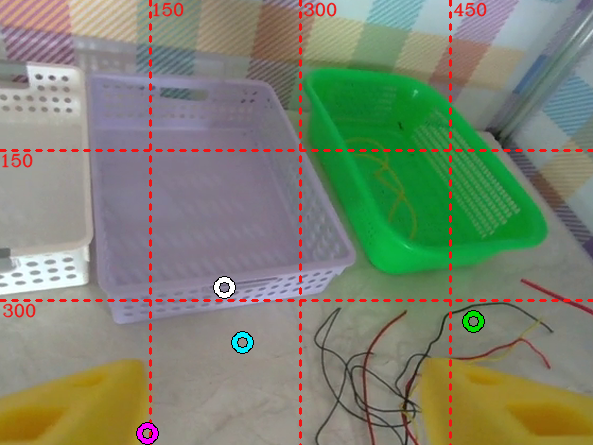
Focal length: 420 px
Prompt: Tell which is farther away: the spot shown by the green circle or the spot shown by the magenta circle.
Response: The spot shown by the green circle sits farther back.

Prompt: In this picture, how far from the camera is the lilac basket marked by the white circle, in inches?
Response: It's 15.4 inches away.

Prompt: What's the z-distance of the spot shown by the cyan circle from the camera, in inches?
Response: It's 17.1 inches away.

